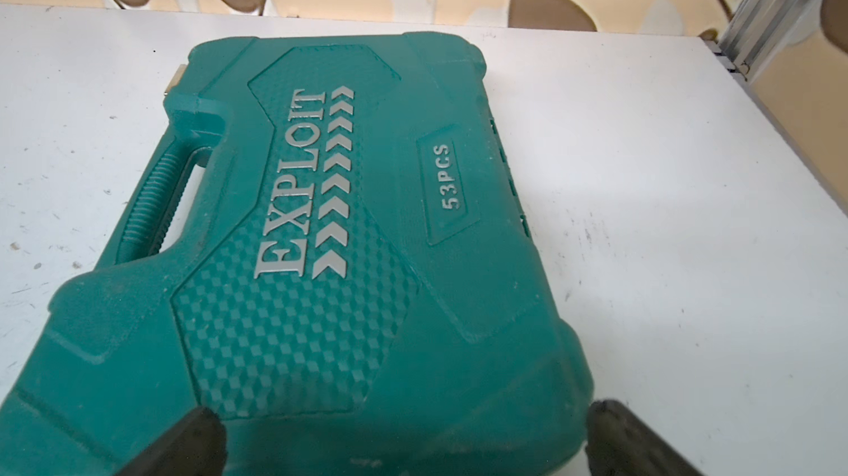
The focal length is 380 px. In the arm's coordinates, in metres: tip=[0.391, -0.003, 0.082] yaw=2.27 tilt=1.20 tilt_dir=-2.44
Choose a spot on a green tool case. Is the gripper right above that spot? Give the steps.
Green tool case: pixel (343, 307)
Spot straight below the gripper: (414, 450)
Error right in the picture ≈ -0.025 m
Error up in the picture ≈ 0.042 m
Picture right, in the arm's axes = (cos(yaw), sin(yaw)) = (cos(2.27), sin(2.27)) = (-0.644, 0.765)
Picture up, in the arm's axes = (-sin(yaw), cos(yaw)) = (-0.765, -0.644)
Move = error right × picture right + error up × picture up = -0.025 × (-0.644, 0.765) + 0.042 × (-0.765, -0.644) = (-0.016, -0.046) m
New position = tip + move = (0.391, -0.003) + (-0.016, -0.046) = (0.375, -0.049) m
Length of the move = √((-0.016)² + (-0.046)²) = 0.049 m
Lined up (within 0.02 m)? 0.049 ≥ 0.02, so no
